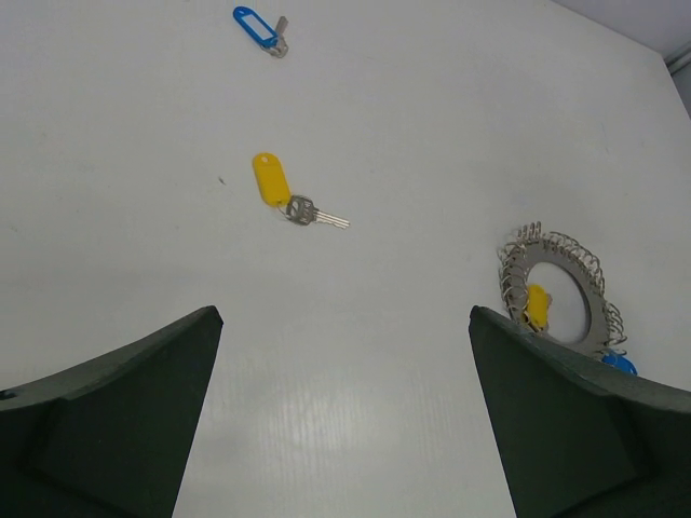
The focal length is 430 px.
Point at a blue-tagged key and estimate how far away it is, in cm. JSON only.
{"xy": [270, 38], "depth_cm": 37.7}
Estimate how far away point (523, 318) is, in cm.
39.1
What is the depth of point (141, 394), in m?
0.094
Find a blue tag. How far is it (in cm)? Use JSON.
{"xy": [248, 18], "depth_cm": 37.7}
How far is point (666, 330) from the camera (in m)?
0.487
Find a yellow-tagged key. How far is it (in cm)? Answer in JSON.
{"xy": [274, 189], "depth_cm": 32.7}
